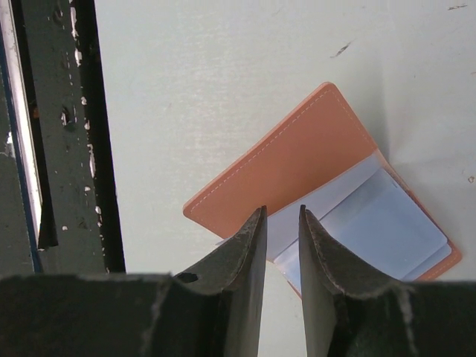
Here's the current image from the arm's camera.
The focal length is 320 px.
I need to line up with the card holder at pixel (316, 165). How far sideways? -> right 0.7 inches
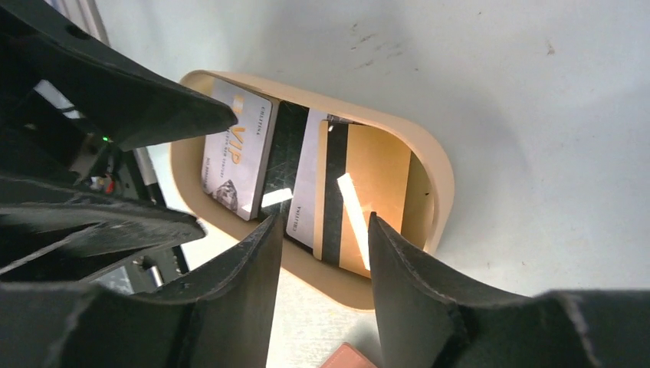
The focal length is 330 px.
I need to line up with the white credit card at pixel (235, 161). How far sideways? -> left 2.4 inches
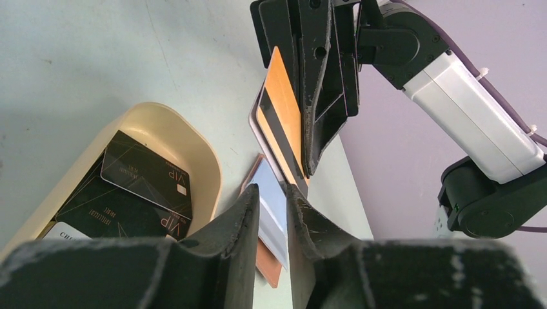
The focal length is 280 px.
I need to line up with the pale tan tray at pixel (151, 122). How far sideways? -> left 4.1 inches
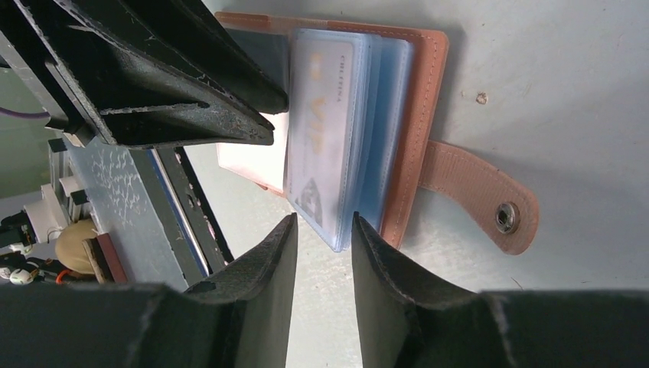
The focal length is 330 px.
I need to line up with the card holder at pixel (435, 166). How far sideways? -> right 1.9 inches
